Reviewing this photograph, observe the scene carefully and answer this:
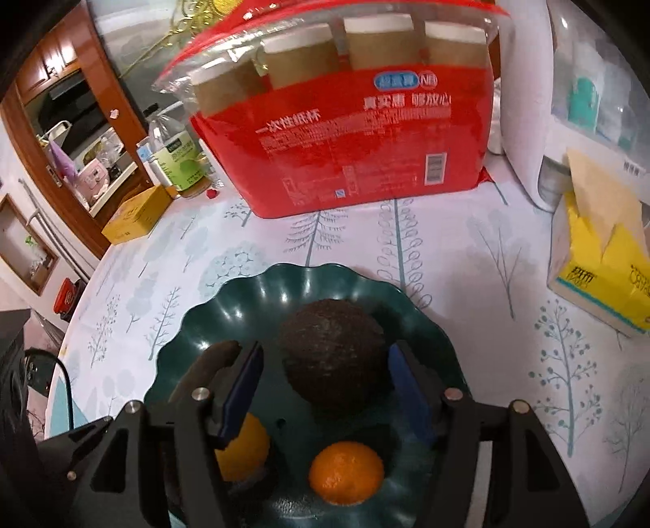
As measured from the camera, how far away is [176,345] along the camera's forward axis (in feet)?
0.596

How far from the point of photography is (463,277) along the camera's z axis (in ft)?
0.593

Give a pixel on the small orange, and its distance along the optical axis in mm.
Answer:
[345, 473], 94 mm

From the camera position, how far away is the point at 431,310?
0.173 m

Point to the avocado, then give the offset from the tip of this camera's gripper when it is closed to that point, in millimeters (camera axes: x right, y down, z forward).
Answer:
(333, 358), offset (3, 0, -16)

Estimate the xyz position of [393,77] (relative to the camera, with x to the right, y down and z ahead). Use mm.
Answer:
(50, -150, 134)

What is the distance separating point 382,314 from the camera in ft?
0.522

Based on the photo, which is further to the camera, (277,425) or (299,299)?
(299,299)

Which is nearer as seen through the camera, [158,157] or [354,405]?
[354,405]

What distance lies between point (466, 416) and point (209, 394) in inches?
3.46

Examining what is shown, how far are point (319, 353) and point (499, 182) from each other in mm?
288

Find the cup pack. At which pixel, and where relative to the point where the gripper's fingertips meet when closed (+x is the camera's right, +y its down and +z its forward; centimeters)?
(358, 142), offset (2.6, -15.3, 5.8)

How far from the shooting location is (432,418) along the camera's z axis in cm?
6.7

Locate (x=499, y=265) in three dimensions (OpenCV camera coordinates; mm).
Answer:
(149, -12, 176)

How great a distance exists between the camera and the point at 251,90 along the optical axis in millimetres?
149

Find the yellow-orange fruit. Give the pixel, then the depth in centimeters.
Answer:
(243, 451), 10.9 centimeters

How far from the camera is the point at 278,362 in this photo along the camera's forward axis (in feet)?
0.558

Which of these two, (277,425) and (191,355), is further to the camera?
(191,355)

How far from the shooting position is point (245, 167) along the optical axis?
0.689ft

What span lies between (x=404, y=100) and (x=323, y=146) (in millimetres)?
79

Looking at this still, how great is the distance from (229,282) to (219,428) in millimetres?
151

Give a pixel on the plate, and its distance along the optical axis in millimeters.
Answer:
[260,293], 196 millimeters
